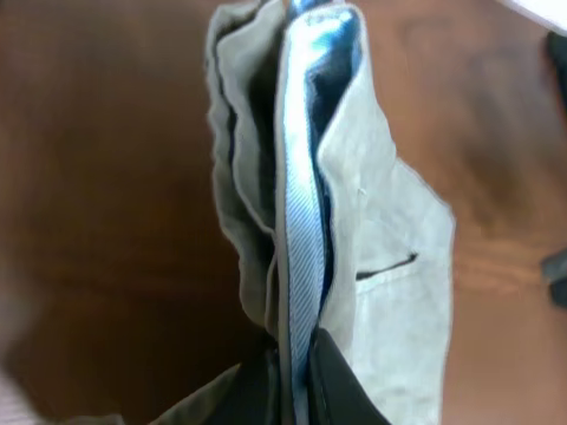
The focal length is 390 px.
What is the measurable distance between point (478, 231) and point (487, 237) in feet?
0.044

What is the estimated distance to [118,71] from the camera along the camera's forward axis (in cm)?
23.9

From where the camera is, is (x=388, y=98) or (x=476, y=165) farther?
(x=476, y=165)

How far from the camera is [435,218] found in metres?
0.344

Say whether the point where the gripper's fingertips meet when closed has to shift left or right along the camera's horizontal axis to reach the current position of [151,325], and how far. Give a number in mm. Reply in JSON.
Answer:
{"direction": "left", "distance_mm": 79}

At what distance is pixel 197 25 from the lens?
10.60 inches

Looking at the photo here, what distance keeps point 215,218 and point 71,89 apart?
0.370 feet

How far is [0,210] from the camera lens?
0.659 ft

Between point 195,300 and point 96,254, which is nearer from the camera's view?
point 96,254

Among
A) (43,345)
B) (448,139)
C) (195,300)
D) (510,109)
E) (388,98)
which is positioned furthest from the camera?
(510,109)

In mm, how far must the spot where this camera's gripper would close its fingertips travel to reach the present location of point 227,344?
162

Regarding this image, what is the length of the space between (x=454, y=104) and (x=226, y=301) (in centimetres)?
30.5

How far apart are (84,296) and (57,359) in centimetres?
3.4

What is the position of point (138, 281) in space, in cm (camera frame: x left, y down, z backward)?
(8.4, 4.0, -22.6)

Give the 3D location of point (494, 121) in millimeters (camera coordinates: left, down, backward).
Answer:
(-235, -102, -417)

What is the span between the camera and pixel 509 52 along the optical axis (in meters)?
0.453

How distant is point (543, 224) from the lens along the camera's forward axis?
432mm

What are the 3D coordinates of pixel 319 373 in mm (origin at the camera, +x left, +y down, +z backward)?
(-7, 29, -69)

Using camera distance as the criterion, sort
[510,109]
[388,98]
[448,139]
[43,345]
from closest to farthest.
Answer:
[43,345] → [388,98] → [448,139] → [510,109]

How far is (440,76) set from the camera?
1.260 ft

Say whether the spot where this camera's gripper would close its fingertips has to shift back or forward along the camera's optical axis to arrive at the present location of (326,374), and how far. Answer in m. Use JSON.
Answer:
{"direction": "back", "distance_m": 0.027}

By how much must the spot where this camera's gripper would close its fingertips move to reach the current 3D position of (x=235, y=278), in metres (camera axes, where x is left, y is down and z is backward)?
(0.033, 0.009, -0.158)

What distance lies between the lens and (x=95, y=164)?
0.737 ft

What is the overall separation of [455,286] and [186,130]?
27.1 cm

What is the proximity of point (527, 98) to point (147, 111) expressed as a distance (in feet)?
1.462

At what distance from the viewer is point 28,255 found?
204mm

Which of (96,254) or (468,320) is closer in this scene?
(96,254)
